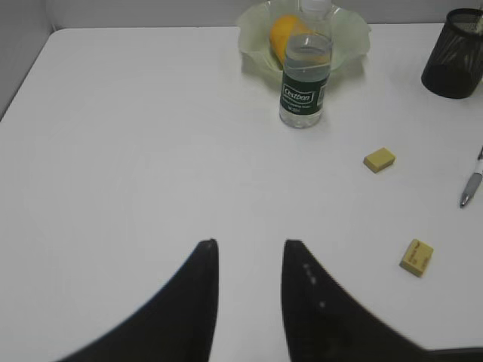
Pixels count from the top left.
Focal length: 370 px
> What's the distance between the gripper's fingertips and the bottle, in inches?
About 14.2 inches straight-line.
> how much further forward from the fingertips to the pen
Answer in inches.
Still 11.8 inches.
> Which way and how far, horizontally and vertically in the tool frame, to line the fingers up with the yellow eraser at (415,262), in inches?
Shift 6.6 inches to the right and 5.7 inches down.
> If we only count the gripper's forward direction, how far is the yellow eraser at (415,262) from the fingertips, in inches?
The yellow eraser at (415,262): 8.2 inches.
